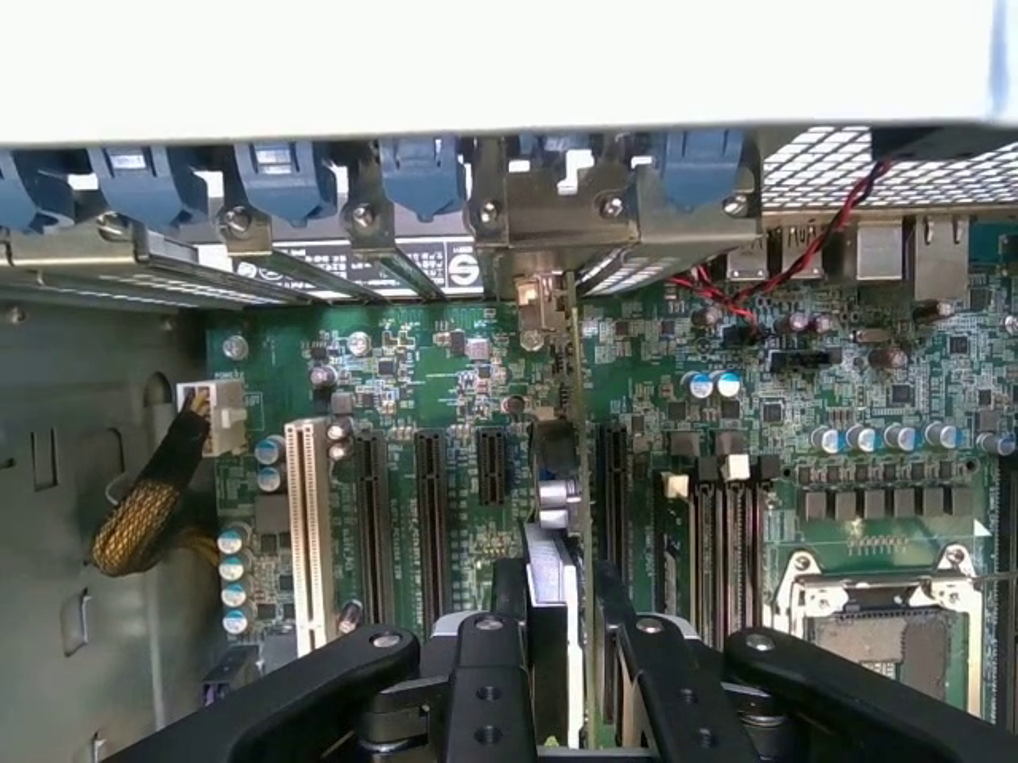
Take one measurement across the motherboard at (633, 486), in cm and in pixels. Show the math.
Real size ≈ 27.6 cm
Edge pixels: (217, 486), (1004, 486)
Size in pixels = 1004 - 217 = 787 px
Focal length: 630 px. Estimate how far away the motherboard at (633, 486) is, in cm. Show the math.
Depth = focal length × real size / size in pixels = 630 × 27.6 / 787 = 22.1 cm
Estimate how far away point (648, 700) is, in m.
0.08
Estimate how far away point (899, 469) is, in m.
0.22
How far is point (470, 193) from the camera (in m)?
0.10
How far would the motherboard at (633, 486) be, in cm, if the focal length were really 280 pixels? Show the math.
Depth = focal length × real size / size in pixels = 280 × 27.6 / 787 = 9.8 cm
